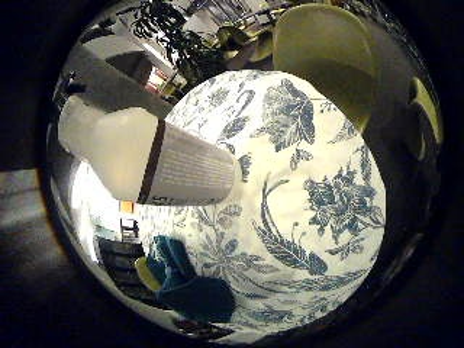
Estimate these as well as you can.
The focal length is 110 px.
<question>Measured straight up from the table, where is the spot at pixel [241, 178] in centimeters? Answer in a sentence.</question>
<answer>Its height is 0.0cm.</answer>
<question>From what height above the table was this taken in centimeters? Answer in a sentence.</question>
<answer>It's 12.8cm up.</answer>
